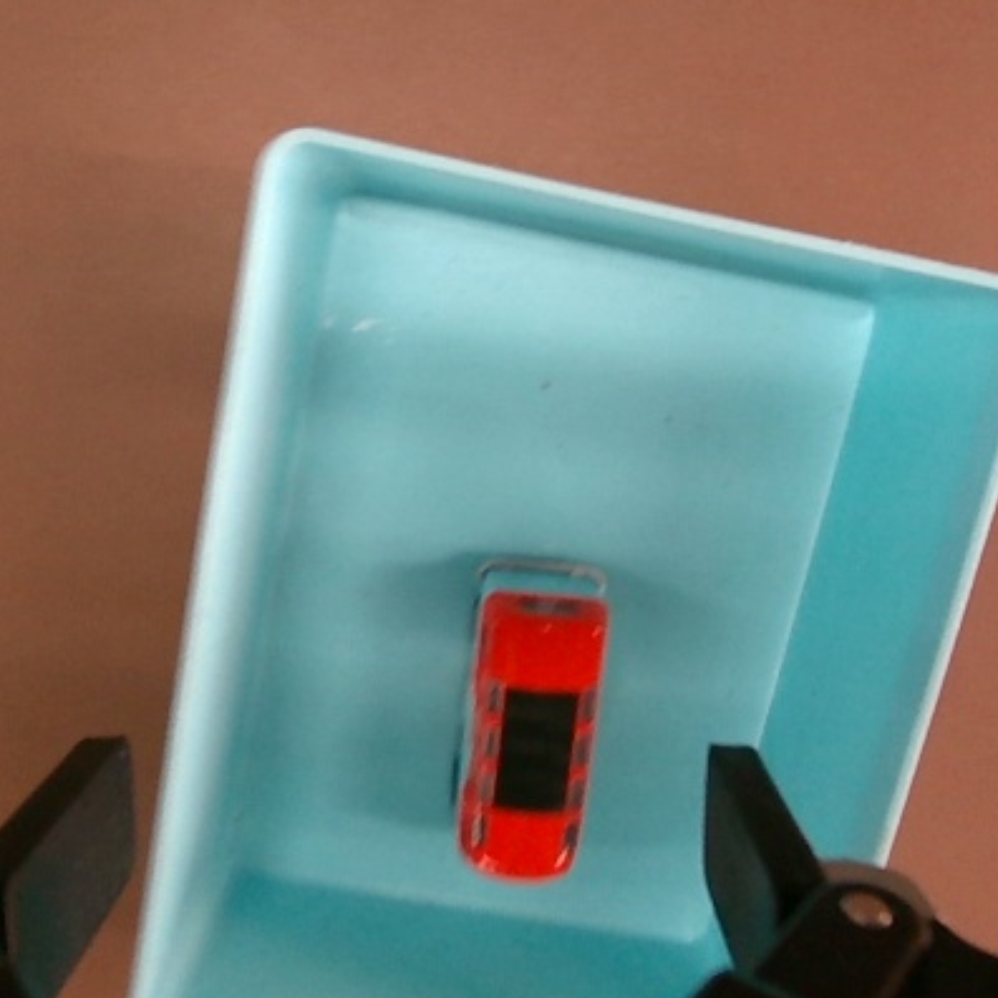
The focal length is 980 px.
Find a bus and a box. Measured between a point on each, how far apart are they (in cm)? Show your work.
Bus: pixel (538, 732), depth: about 35.7 cm
Box: pixel (223, 563), depth: about 32.3 cm
Gap across the image: about 12.5 cm
Depth gap = 35.7 - 32.3 = 3.4 cm
Straight-line distance = sqrt(gap across the image^2 + depth gap^2) = sqrt(12.5^2 + 3.4^2) = 13.0 cm
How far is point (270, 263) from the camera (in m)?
0.31
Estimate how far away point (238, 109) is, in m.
0.37
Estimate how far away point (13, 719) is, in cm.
41.4
